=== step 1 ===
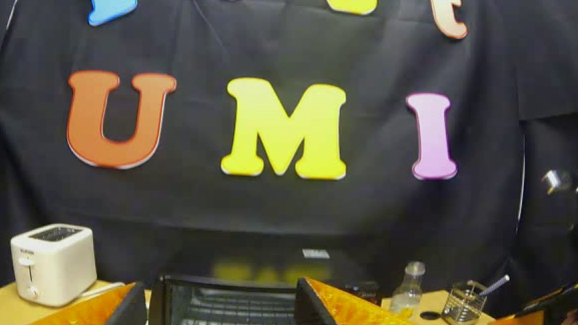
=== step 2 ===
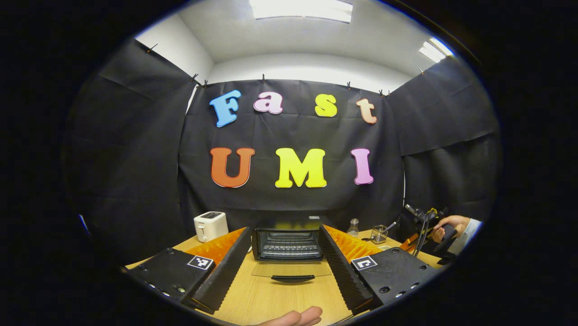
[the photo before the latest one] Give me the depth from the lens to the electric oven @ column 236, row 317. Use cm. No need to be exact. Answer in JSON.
{"result_cm": 50}
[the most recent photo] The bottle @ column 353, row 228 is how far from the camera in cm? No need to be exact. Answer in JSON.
{"result_cm": 53}
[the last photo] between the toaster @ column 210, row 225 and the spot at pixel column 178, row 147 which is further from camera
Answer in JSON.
{"result": "spot at pixel column 178, row 147"}
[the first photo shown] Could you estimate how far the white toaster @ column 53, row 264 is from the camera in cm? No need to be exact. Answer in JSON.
{"result_cm": 42}
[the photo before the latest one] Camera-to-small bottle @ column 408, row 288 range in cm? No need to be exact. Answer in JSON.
{"result_cm": 50}
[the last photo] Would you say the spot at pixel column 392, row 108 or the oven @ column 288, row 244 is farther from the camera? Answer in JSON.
{"result": "spot at pixel column 392, row 108"}
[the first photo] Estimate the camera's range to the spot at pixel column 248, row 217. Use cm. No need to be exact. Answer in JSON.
{"result_cm": 74}
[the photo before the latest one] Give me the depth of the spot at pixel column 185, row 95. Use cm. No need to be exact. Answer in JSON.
{"result_cm": 75}
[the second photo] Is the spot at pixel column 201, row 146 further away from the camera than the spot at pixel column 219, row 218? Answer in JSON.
{"result": true}
